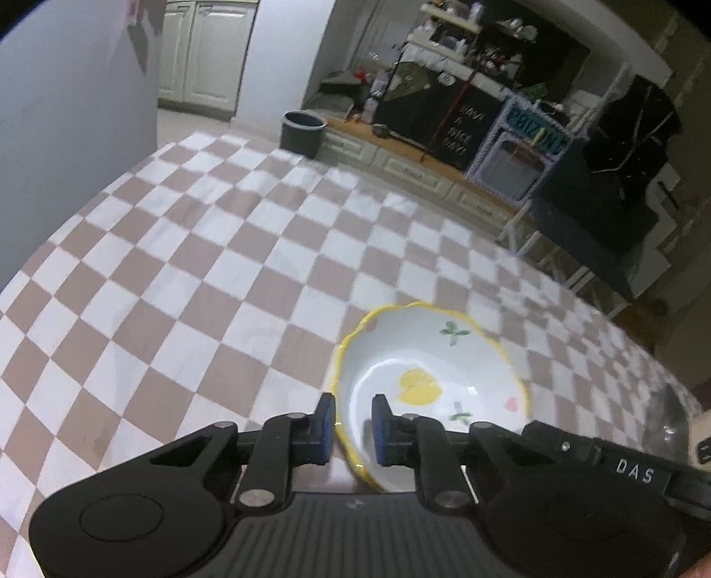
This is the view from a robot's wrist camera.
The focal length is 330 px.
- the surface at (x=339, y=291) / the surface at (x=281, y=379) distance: 9 cm
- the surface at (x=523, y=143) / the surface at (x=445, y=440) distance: 186 cm
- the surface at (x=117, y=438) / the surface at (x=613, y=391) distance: 51 cm
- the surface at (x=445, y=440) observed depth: 9 cm
